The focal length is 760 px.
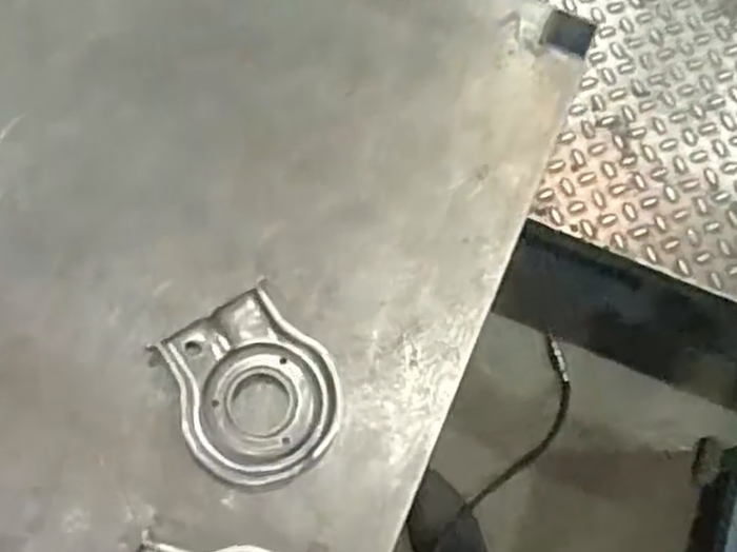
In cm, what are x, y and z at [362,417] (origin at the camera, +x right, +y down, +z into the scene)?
(-0.4, 9.6, 51.6)

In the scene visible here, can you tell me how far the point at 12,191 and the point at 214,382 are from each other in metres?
0.208

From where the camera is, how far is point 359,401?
1.702 ft

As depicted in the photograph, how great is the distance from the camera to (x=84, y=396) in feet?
1.684

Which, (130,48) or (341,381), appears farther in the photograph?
(130,48)

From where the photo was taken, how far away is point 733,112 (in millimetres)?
1115

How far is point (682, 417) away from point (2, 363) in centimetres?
109.5

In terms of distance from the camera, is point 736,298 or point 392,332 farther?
point 736,298

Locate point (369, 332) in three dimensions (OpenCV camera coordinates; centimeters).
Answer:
(0.0, 4.0, 53.4)

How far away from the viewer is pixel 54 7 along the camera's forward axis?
0.590 m

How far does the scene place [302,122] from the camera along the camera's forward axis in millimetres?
584

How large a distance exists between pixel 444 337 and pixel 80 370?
0.253m

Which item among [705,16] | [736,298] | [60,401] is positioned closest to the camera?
[60,401]

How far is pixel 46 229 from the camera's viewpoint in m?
0.543

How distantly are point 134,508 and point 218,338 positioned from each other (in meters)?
0.123

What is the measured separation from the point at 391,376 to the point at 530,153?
0.677 ft

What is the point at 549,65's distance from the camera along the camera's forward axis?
0.607 meters

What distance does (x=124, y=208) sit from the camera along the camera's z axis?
21.88 inches

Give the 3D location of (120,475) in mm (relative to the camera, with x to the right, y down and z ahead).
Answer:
(-164, 132, 500)

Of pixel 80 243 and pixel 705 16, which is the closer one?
pixel 80 243

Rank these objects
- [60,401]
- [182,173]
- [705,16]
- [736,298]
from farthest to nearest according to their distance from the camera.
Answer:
[705,16], [736,298], [182,173], [60,401]

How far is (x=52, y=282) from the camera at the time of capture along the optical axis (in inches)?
20.94

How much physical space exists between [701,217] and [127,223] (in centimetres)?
82.4
